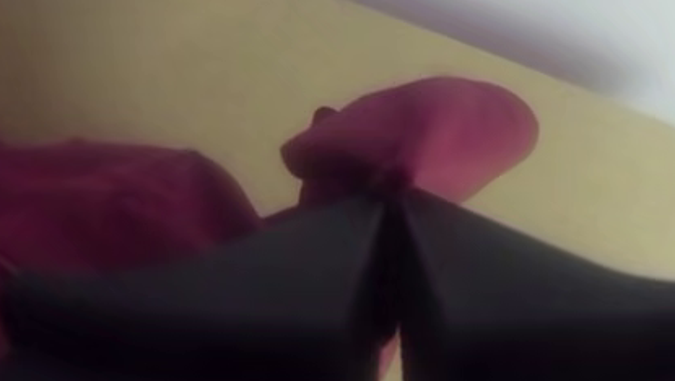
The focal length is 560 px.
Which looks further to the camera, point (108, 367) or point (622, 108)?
point (622, 108)

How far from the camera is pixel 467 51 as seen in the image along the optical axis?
43.0 cm

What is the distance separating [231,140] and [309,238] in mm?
317

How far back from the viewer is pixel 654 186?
1.341 feet

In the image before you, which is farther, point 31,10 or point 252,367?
point 31,10

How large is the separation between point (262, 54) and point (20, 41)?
19.8 cm

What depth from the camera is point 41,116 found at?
1.197 ft

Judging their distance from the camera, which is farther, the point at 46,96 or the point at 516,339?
the point at 46,96

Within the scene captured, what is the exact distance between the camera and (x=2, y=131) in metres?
0.356

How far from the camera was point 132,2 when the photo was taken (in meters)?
0.405

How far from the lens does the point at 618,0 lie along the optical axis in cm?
47.2

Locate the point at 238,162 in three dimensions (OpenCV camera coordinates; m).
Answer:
(-0.067, -0.018, 0.376)

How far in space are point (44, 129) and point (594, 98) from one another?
433 mm

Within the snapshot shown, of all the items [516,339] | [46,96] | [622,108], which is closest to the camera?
[516,339]

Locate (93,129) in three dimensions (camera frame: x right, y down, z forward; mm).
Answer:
(-173, -35, 368)

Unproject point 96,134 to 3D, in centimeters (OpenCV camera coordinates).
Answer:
(-17.0, -3.2, 36.8)

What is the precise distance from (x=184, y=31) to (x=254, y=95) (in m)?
0.077

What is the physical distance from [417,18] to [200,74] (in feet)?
0.981

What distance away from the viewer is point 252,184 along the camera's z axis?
373 mm

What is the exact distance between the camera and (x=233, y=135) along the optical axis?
382 mm

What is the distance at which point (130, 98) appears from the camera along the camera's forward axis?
1.245ft

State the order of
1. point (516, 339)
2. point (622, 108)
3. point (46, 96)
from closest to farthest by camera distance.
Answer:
1. point (516, 339)
2. point (46, 96)
3. point (622, 108)

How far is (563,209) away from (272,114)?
22.4cm
